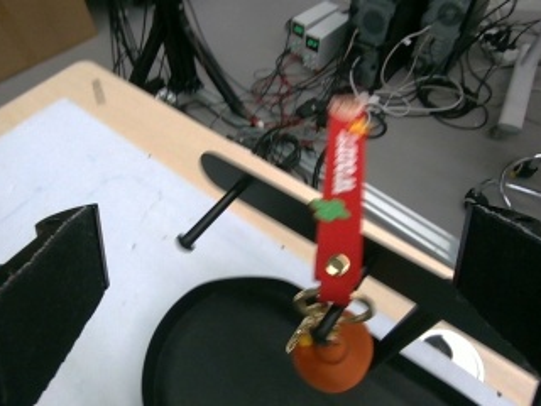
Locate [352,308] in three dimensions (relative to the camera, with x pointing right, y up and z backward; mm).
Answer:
(69, -90, -321)

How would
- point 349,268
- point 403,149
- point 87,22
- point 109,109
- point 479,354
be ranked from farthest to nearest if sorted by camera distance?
1. point 87,22
2. point 403,149
3. point 109,109
4. point 479,354
5. point 349,268

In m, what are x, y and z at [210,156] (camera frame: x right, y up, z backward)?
(-0.028, 0.022, -0.170)

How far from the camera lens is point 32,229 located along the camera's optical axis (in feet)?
1.220

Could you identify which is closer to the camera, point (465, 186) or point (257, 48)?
point (465, 186)

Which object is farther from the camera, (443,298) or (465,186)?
(465,186)

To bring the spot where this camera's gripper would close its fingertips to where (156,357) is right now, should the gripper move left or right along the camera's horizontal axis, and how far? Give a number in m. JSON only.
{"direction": "left", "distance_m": 0.091}

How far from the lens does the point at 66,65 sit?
1.617 m

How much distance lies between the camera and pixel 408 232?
1.112m

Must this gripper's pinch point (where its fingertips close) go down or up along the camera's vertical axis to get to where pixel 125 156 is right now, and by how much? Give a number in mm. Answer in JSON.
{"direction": "up", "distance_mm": 62}

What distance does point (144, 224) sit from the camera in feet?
1.218

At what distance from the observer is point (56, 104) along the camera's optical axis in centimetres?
48.7

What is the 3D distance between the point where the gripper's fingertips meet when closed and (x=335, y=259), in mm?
36

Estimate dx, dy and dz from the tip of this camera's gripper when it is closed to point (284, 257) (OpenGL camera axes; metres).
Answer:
(0.013, -0.044, -0.230)

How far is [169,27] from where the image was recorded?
1217 mm

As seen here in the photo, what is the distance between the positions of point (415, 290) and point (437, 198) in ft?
3.736

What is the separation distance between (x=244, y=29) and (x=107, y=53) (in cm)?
66.7

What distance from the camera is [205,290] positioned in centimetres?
30.8

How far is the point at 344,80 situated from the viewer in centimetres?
146.9

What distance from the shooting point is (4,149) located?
0.439 meters

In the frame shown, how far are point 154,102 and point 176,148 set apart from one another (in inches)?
4.12

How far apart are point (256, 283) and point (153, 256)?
108mm

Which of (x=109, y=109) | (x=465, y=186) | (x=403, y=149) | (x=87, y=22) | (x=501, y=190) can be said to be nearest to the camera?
(x=109, y=109)

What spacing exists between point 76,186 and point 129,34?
33.97 inches

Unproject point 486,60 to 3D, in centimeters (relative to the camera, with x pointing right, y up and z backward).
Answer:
(88.2, 58.8, -157.9)

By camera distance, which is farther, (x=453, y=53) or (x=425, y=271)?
(x=453, y=53)

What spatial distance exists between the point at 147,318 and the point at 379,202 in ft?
3.209
